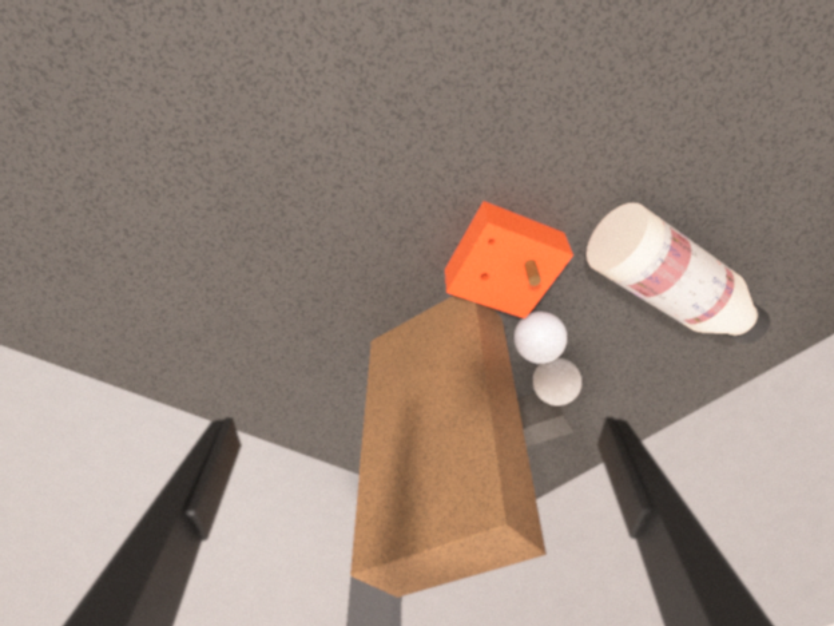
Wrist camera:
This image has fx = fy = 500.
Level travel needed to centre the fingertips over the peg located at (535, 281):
5 inches
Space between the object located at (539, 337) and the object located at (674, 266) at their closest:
2 inches
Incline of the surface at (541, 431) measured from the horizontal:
1 degree
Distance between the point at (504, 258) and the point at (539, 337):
3 inches
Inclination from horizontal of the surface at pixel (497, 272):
0 degrees
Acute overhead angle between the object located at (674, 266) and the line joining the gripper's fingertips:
33 degrees
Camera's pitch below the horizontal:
48 degrees
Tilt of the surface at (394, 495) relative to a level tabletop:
90 degrees
